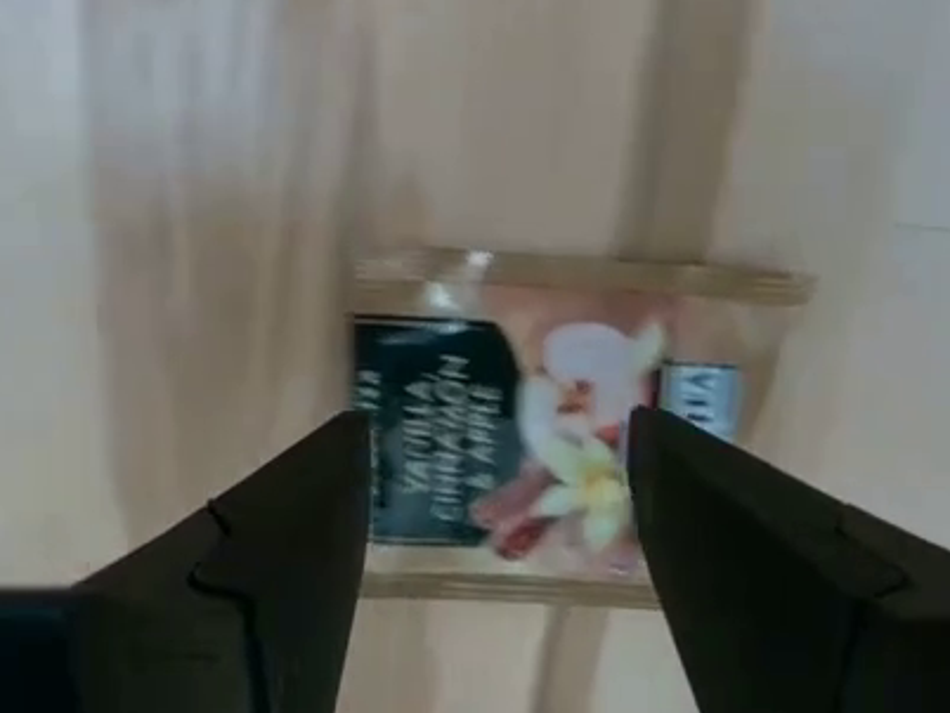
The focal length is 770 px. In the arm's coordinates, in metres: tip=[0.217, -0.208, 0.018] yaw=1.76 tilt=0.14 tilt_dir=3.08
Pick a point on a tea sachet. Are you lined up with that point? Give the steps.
Tea sachet: pixel (544, 449)
Where the gripper would land: (486, 387)
Offset right in the image ≈ 0.011 m
Offset up in the image ≈ -0.012 m
Image right, in the arm's axes = (cos(yaw), sin(yaw)) = (cos(1.76), sin(1.76)) = (-0.188, 0.982)
Image up, in the arm's axes = (-sin(yaw), cos(yaw)) = (-0.982, -0.188)
Move = offset right * image right + offset up * image up = 0.011 * (-0.188, 0.982) + (-0.012) * (-0.982, -0.188) = (0.010, 0.013) m
New position = tip + move = (0.217, -0.208) + (0.010, 0.013) = (0.227, -0.195) m
Distance to move = sqrt(0.010^2 + 0.013^2) = 0.016 m
Lined up (within 0.02 m)? 0.016 < 0.02, so yes
